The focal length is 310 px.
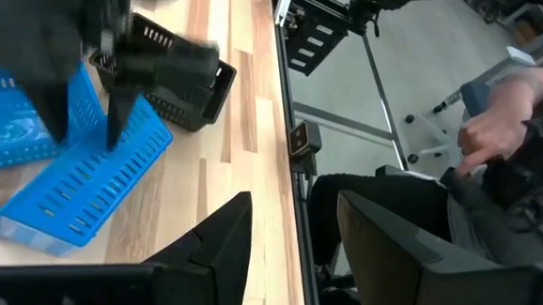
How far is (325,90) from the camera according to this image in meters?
2.429

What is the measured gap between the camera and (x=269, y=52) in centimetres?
60.5

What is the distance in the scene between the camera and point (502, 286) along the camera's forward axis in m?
0.041

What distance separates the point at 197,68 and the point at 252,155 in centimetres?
26.5

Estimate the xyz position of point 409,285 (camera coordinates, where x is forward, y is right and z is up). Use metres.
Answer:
(0.063, 0.028, -0.028)

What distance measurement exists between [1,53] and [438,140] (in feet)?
10.533

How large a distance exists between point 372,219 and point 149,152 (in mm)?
238

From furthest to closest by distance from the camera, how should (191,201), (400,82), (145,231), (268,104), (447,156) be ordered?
1. (400,82)
2. (447,156)
3. (268,104)
4. (191,201)
5. (145,231)

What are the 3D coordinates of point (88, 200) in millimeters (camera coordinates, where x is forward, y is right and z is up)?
(231, -141, -37)

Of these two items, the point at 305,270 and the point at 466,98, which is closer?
the point at 305,270

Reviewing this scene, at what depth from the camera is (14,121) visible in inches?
12.30

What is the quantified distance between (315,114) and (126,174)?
203.5 centimetres

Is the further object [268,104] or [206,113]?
[268,104]

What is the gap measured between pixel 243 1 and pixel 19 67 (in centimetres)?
57.8

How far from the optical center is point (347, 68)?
2783mm

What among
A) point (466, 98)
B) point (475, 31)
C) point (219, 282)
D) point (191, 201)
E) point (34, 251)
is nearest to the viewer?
point (219, 282)

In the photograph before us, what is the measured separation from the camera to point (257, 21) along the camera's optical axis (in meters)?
0.637

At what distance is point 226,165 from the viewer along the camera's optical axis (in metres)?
0.426

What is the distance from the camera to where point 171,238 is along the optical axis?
34.1 cm

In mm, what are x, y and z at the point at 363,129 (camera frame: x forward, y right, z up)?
(2444, 730, 188)

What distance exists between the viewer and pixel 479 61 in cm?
480.9

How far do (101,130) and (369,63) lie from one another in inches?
123.68

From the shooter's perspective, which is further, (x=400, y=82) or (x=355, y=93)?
(x=400, y=82)
